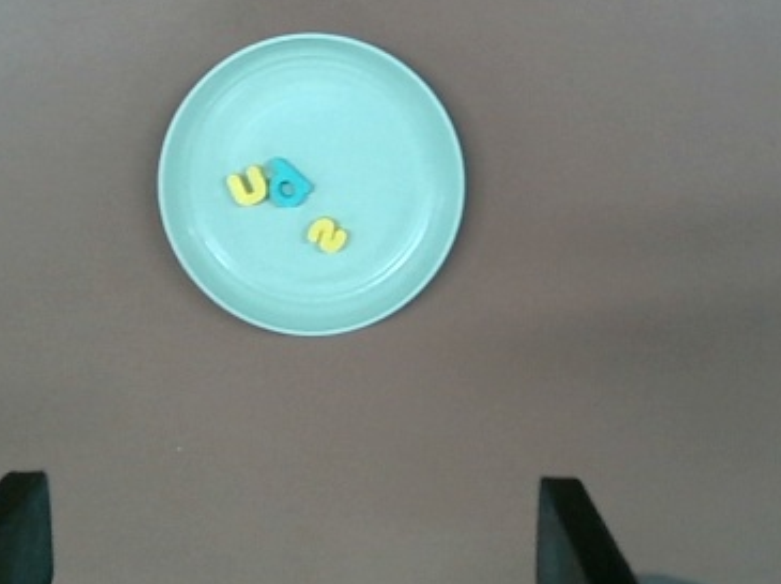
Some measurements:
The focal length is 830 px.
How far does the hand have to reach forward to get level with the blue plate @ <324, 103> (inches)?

15.6 in

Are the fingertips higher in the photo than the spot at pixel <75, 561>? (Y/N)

Y

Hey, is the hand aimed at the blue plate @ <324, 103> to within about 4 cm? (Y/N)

N

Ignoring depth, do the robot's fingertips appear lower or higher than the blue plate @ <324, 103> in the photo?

lower

